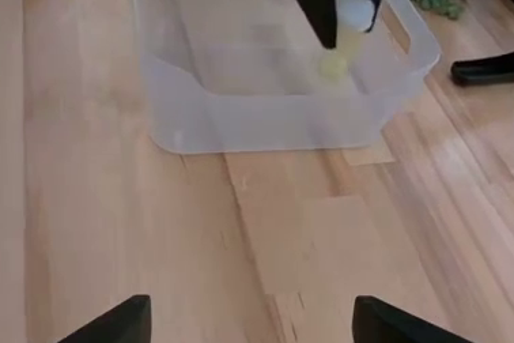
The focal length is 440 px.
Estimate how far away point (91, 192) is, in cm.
29.3
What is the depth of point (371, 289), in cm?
28.2
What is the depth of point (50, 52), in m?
0.360
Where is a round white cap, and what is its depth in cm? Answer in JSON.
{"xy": [356, 8], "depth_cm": 27.4}
